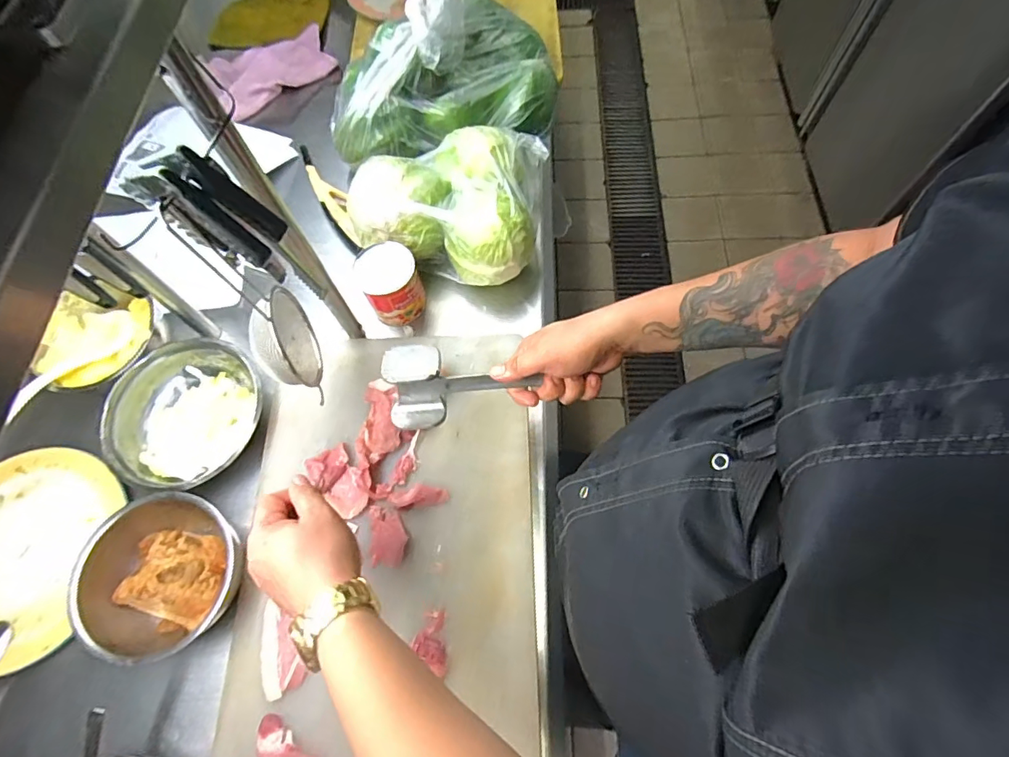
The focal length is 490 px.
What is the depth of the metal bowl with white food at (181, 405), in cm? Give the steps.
Edge pixels: (101, 415), (260, 414)
Actual span ≈ 20.9 cm
Span in the image = √((260 − 101)² + (415 − 414)²) = 159 px
Distance from the camera = focal length × actual span ÷ span in the image = 490 × 20.9 ÷ 159 = 64.4 cm
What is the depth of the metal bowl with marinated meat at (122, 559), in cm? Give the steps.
Edge pixels: (70, 578), (241, 577)
Actual span ≈ 19.7 cm
Span in the image = √((241 − 70)² + (578 − 577)²) = 171 px
Distance from the camera = focal length × actual span ÷ span in the image = 490 × 19.7 ÷ 171 = 56.5 cm
